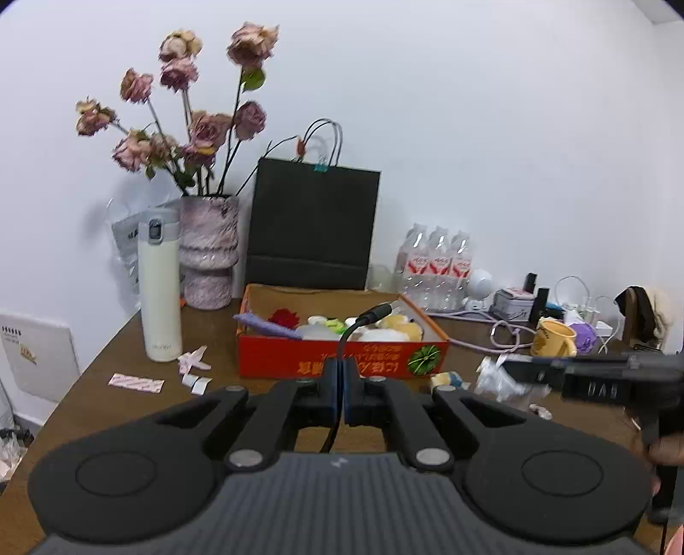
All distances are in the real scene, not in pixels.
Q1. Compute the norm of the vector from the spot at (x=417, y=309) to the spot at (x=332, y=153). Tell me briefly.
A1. approx 403 mm

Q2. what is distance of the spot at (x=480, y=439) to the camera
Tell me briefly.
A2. Depth: 62 mm.

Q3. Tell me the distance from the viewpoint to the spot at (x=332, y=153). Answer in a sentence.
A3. The depth is 698 mm.

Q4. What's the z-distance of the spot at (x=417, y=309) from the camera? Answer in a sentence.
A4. That's 616 mm.

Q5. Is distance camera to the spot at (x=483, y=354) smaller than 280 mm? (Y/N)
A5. N

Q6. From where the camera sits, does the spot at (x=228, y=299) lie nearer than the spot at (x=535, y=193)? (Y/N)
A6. Y

